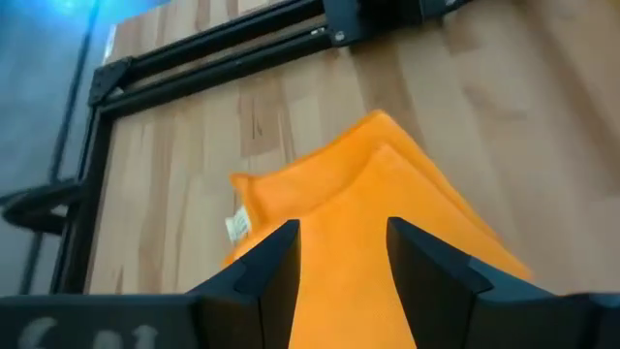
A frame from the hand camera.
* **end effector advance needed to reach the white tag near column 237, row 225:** 15.4 centimetres
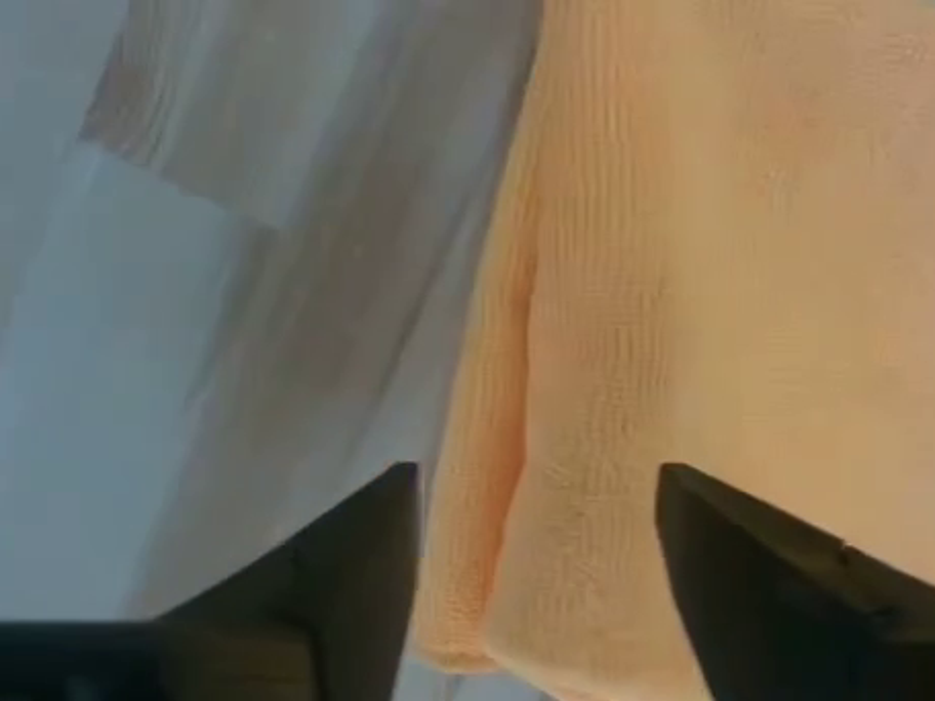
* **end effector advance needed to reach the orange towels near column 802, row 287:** 6.0 centimetres
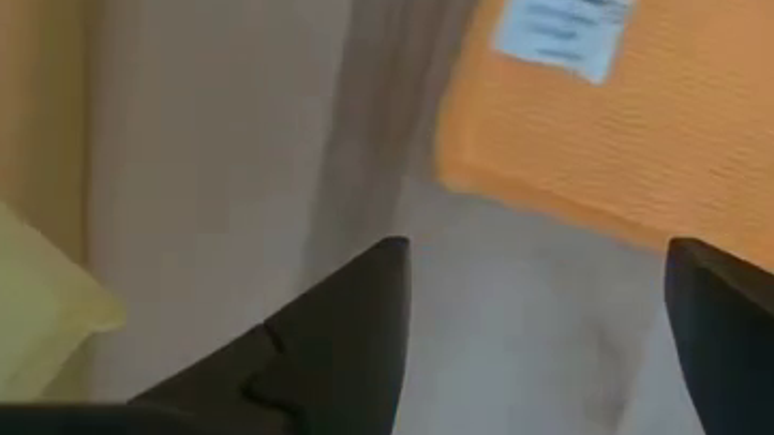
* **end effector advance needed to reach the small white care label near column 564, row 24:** 5.7 centimetres
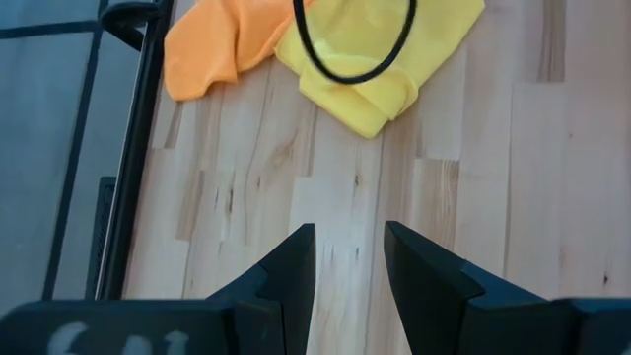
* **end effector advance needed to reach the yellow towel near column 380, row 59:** 26.7 centimetres
